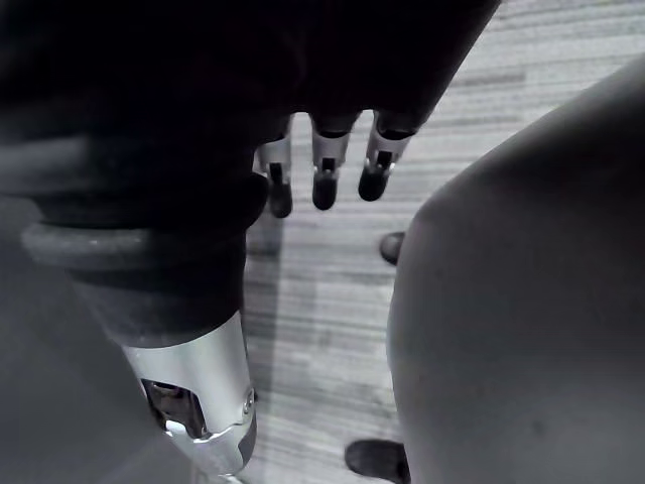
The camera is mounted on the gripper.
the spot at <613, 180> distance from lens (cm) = 13.4
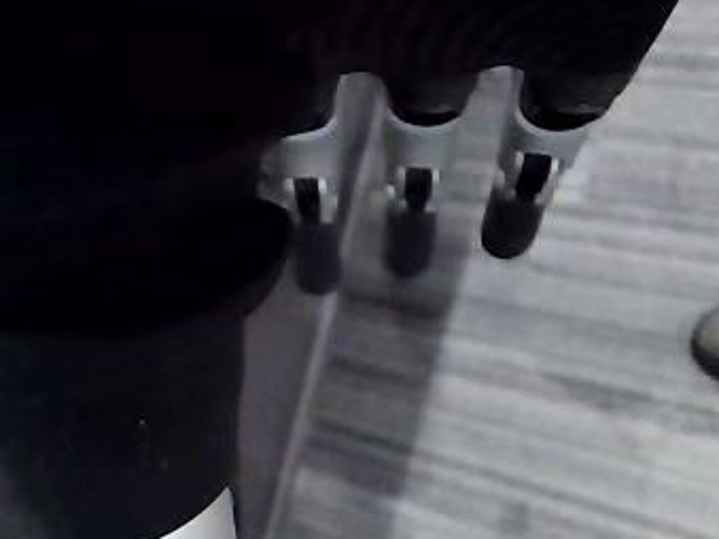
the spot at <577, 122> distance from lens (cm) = 10.8
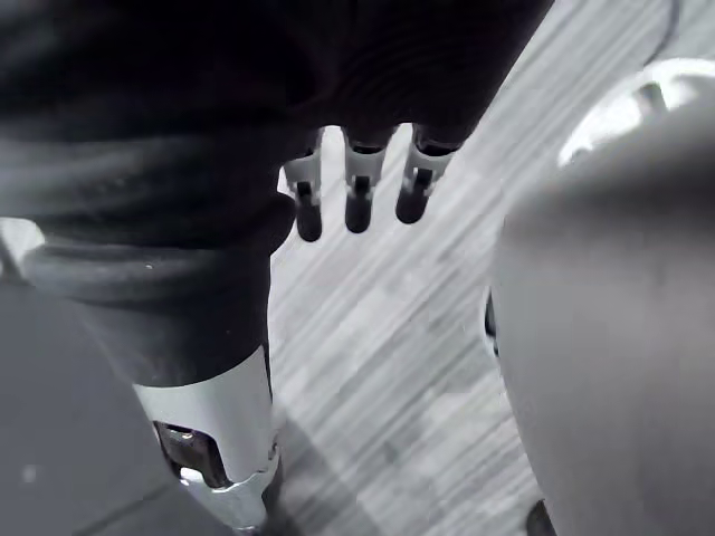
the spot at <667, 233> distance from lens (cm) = 9.2
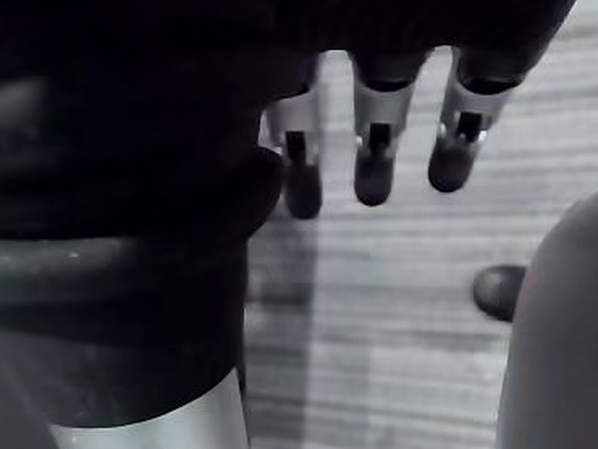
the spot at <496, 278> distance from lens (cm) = 50.8
